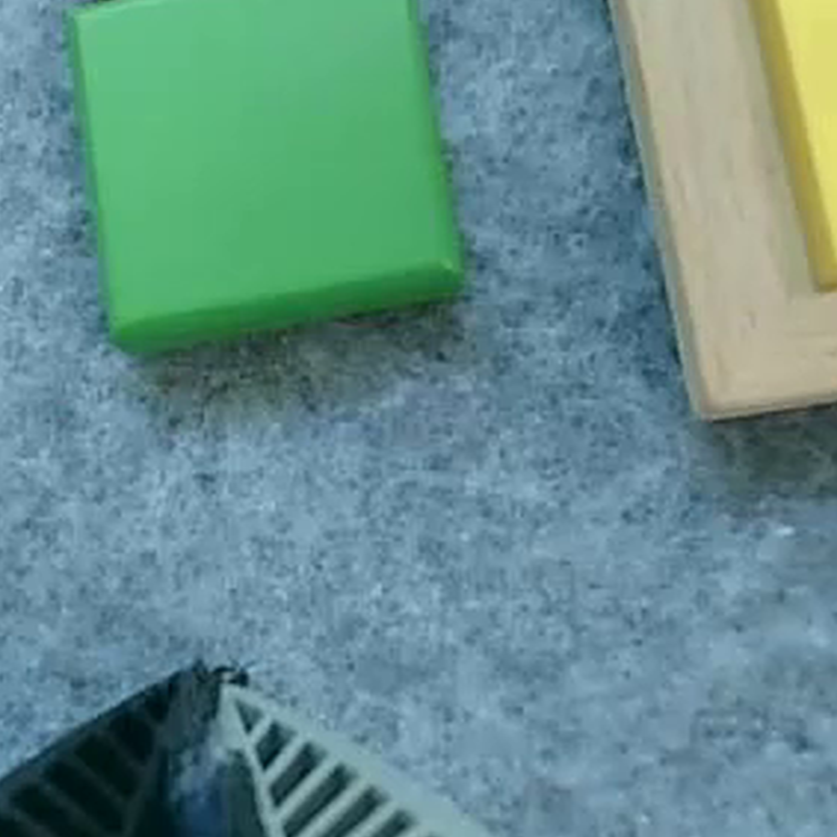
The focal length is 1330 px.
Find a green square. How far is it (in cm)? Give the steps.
Location: (270, 184)
Edge pixels: (90, 177), (434, 118)
Apparent span = sqrt((434 - 90)^2 + (177 - 118)^2) = 349 px
Actual span: about 3.4 cm
Distance = focal length * actual span / apparent span = 1330 * 3.4 / 349 = 13.0 cm
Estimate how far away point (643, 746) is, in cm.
12.7
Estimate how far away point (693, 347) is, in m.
0.122
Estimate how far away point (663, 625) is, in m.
0.128
